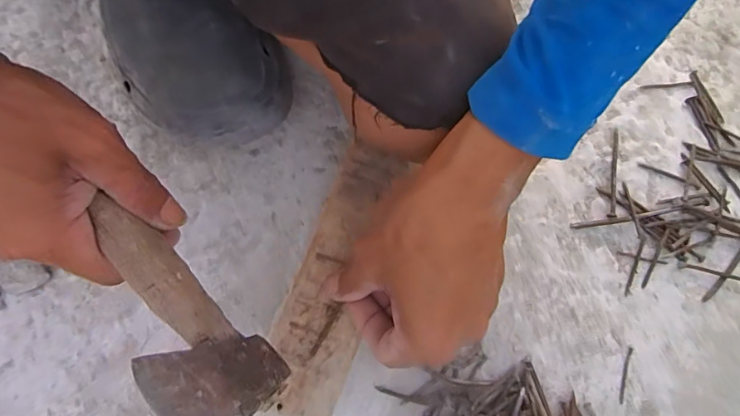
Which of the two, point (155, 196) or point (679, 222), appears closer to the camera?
point (155, 196)

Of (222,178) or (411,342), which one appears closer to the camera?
(411,342)

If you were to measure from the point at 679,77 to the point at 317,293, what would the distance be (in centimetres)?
34.1

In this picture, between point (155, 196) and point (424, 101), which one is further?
point (155, 196)

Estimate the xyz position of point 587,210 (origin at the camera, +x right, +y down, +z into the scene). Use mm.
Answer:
(168, 2, 351)

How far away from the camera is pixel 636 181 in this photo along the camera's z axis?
1.150 feet

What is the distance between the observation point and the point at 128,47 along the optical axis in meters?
0.364

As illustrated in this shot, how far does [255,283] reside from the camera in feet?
1.156

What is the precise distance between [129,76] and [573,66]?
0.318 meters

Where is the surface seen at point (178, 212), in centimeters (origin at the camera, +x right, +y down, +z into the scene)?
(-10.8, 0.2, 28.2)

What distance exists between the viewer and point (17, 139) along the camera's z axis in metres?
0.221

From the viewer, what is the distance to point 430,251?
0.724 ft

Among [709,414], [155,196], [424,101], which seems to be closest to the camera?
[424,101]

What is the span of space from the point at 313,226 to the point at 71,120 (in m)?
0.168

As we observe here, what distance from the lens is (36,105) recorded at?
0.742 feet

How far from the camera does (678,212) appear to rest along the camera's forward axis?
338mm

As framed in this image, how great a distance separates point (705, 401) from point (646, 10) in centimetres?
27.5

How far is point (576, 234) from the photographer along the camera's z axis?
34.7cm

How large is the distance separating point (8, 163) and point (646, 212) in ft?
1.267

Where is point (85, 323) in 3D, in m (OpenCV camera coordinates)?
(-0.194, 0.079, 0.350)

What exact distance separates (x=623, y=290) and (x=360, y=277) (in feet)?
0.668

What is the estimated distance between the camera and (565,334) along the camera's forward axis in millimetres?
329

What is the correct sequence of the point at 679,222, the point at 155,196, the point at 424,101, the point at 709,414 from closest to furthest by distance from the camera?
1. the point at 424,101
2. the point at 155,196
3. the point at 709,414
4. the point at 679,222
